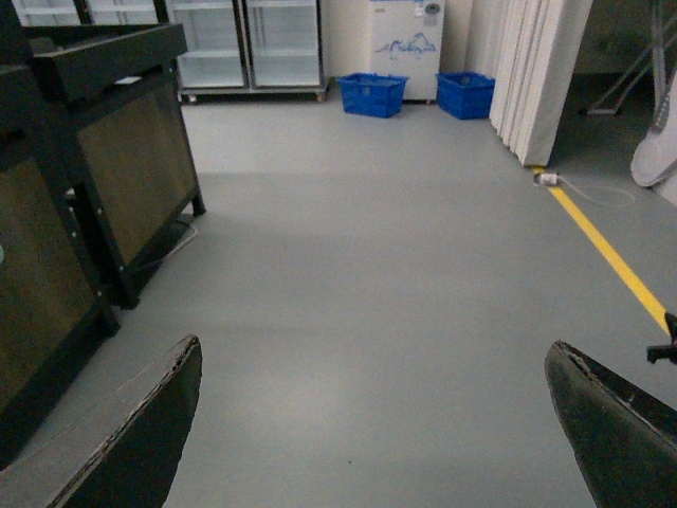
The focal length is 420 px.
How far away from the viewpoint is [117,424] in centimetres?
6.9

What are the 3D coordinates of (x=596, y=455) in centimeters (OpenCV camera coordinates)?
(5.1, 3.9, 8.3)

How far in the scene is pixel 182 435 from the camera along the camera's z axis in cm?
8.9

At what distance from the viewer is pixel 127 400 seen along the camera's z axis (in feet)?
0.25

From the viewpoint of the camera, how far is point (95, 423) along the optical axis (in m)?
0.07

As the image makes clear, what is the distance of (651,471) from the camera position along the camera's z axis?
2.77 inches

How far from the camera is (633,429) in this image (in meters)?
0.07

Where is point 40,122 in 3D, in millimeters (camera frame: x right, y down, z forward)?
(-646, -297, 904)

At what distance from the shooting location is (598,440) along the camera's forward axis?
0.269 ft

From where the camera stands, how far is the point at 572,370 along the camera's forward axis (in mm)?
89

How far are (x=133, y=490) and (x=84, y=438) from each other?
14 mm

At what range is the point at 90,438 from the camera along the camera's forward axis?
0.219ft

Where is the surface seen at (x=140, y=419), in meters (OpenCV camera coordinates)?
(-0.035, 0.028, 0.073)

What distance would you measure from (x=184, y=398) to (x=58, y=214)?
3.529 feet

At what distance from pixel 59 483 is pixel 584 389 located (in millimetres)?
93
